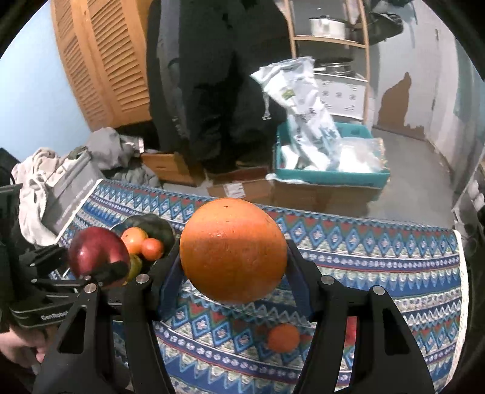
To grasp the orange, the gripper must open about 0.06 m.
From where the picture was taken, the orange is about 0.09 m away.
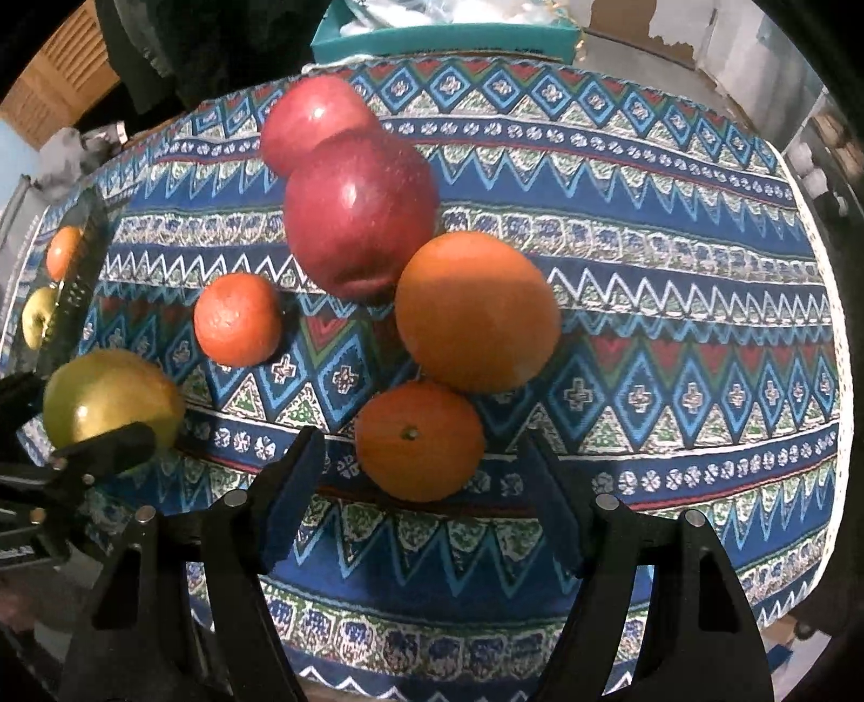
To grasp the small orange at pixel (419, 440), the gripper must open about 0.04 m.
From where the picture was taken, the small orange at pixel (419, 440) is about 0.10 m away.
